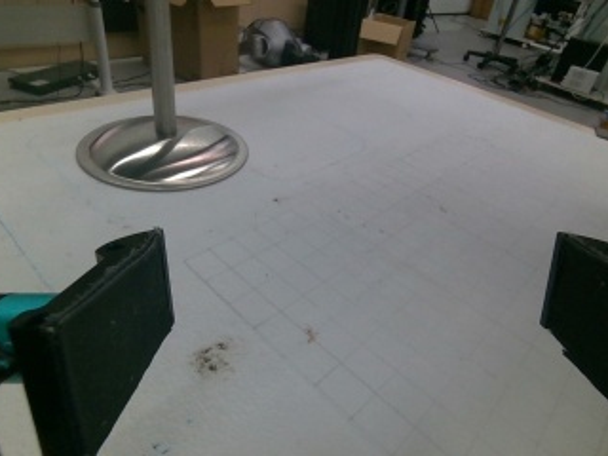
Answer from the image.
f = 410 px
Prompt: Roughly how far is the small dark stain at x=211, y=358 from the surface at x=439, y=25 in the actual scene?
A) 12720mm
B) 3158mm
C) 7995mm
D) 5025mm
Response: D) 5025mm

Prompt: Given the surface at x=591, y=95 and the small dark stain at x=211, y=358, return the one closer to the camera.
A) the small dark stain at x=211, y=358
B) the surface at x=591, y=95
Response: A) the small dark stain at x=211, y=358

Prompt: Check: the surface at x=97, y=92 nearer than 4300mm to camera?
A) Yes
B) No
Response: A) Yes

Prompt: I want to know how far the surface at x=487, y=373 is from the camera.
A) 229mm
B) 437mm
Response: A) 229mm

Prompt: Estimate, in the real 3D scene, the distance from the surface at x=591, y=95 to the surface at x=206, y=54.
A) 8205mm
B) 2741mm
C) 1585mm
D) 4743mm
Response: B) 2741mm

